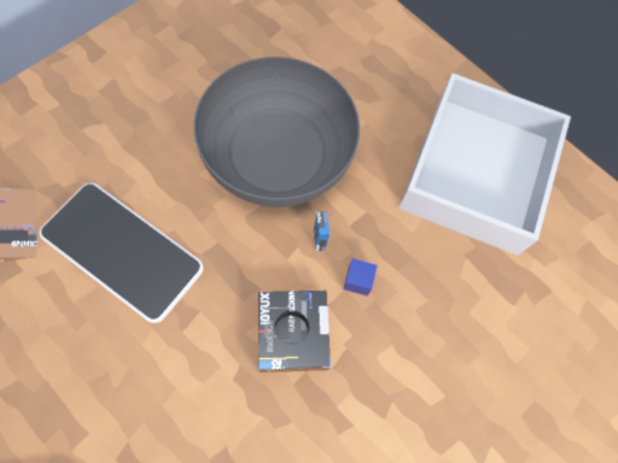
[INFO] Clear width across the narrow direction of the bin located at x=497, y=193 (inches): 5.0 inches
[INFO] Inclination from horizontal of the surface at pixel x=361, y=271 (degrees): 0°
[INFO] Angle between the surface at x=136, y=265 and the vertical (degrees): 90°
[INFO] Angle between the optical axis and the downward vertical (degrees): 22°
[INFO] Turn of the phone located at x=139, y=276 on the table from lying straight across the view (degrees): 36°
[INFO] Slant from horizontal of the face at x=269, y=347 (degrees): 0°
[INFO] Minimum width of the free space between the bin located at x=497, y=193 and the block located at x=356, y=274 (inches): 3.1 inches
